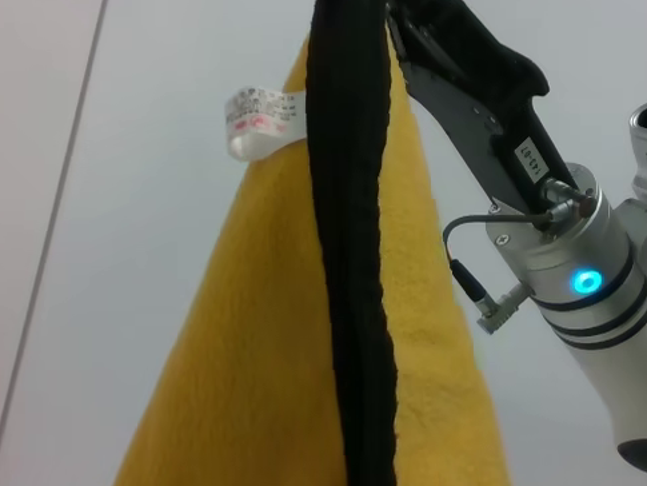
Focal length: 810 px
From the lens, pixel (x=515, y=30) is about 100 cm away.
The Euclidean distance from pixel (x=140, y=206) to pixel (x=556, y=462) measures 52 cm.
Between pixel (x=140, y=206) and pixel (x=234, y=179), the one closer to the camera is pixel (x=140, y=206).
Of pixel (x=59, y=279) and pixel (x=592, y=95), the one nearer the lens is pixel (x=59, y=279).
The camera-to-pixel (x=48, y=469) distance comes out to 60 cm.
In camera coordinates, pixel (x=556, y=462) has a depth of 87 cm.
